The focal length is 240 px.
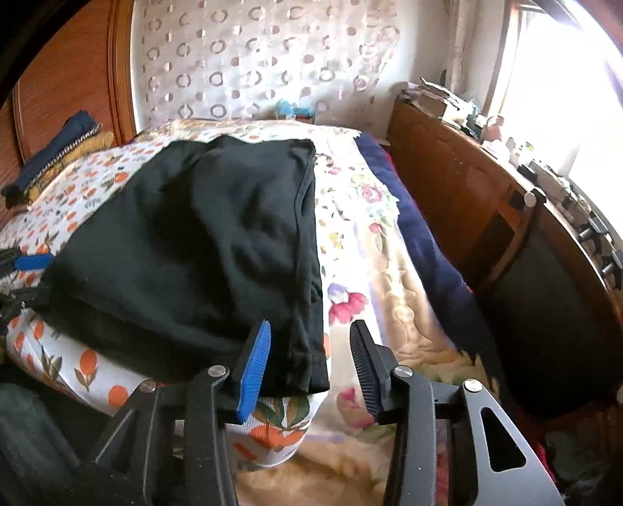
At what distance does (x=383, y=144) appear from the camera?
5.902 ft

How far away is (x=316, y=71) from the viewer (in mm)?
1447

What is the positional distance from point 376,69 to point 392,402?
7.050ft

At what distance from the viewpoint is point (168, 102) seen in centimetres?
145.8

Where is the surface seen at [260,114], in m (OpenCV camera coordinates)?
(-0.408, -1.256, 1.700)

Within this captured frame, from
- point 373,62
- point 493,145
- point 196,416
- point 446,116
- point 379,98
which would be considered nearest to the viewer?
point 196,416

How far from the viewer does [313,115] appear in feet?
5.321

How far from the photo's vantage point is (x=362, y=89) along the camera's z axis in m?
1.552

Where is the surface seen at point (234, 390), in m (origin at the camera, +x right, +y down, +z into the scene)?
(-0.023, 0.038, 0.063)

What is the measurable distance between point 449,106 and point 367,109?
80.1 cm

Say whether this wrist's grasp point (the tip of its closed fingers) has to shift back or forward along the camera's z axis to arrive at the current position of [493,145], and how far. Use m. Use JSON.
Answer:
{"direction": "forward", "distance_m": 0.775}

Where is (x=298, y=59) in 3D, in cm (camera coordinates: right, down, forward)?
(-9.1, -159.1, 136.1)

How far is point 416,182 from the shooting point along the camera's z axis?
1.476 metres

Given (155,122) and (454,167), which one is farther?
(155,122)

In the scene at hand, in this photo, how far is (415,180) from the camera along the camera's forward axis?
1486 mm

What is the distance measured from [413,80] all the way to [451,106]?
2.313 ft

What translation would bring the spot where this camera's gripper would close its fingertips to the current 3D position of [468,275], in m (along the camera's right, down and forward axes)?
(0.872, 0.019, 1.000)

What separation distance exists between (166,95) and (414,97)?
2035mm

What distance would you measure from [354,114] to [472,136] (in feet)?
3.317

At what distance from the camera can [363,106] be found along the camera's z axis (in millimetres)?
1668

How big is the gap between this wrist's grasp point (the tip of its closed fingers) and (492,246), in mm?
1276

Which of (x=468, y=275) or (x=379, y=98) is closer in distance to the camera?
(x=468, y=275)

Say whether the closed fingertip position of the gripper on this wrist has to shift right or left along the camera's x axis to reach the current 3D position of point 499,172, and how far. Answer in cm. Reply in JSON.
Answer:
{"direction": "right", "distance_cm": 86.5}

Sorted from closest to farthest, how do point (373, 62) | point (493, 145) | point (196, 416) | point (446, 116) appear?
point (196, 416) < point (493, 145) < point (446, 116) < point (373, 62)

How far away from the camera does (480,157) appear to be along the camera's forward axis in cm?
88.6

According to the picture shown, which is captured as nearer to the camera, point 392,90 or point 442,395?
point 442,395

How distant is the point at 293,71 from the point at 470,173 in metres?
1.493
